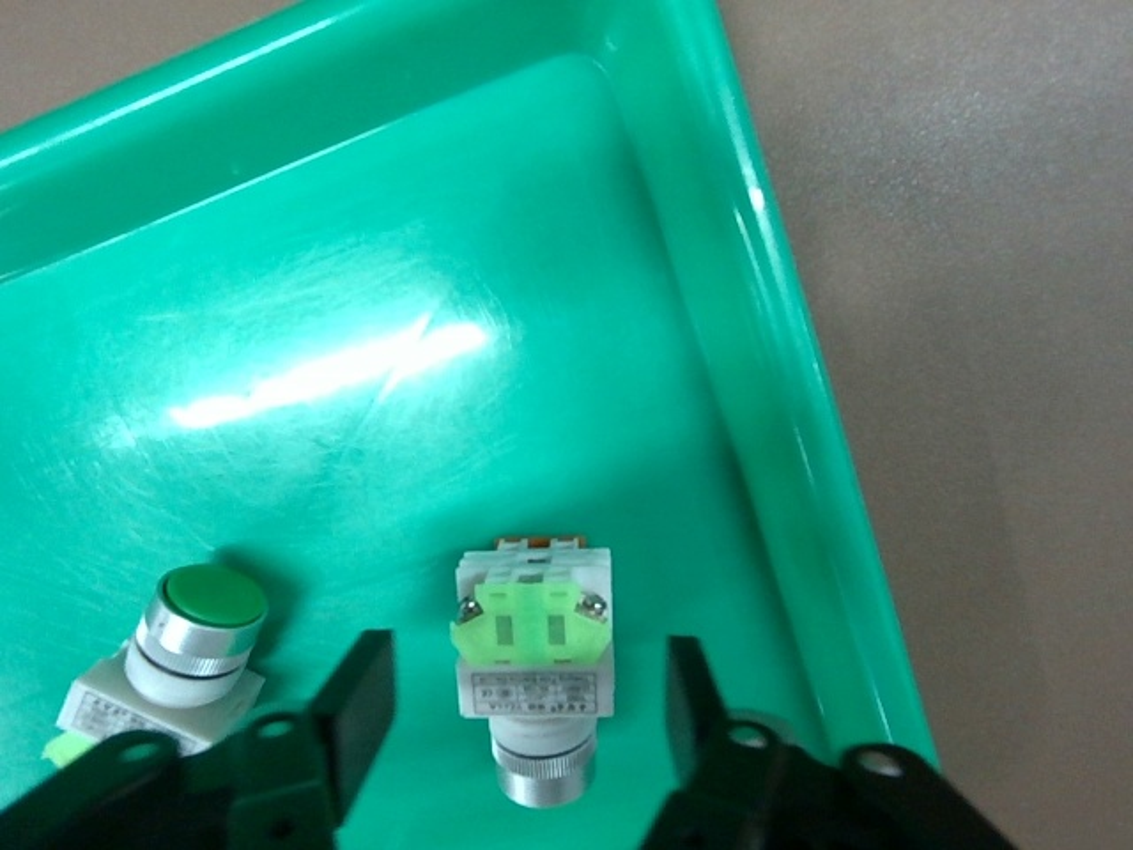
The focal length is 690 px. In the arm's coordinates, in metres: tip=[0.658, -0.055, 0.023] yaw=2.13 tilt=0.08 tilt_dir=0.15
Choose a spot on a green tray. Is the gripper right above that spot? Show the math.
Green tray: pixel (779, 355)
Going straight down, the gripper lands at: (529, 692)
Offset right in the picture ~ 0.057 m
Offset up in the picture ~ 0.080 m
Picture right, in the arm's axes = (cos(yaw), sin(yaw)) = (cos(2.13), sin(2.13)) = (-0.531, 0.848)
Picture up, in the arm's axes = (-sin(yaw), cos(yaw)) = (-0.848, -0.531)
Move = offset right * picture right + offset up * picture up = 0.057 * (-0.531, 0.848) + 0.080 * (-0.848, -0.531) = (-0.098, 0.006) m
Target = tip + move = (0.658, -0.055) + (-0.098, 0.006) = (0.560, -0.049) m
Length of the move = sqrt((-0.098)**2 + 0.006**2) = 0.098 m
Lined up (within 0.02 m)? 0.098 >= 0.02, so no
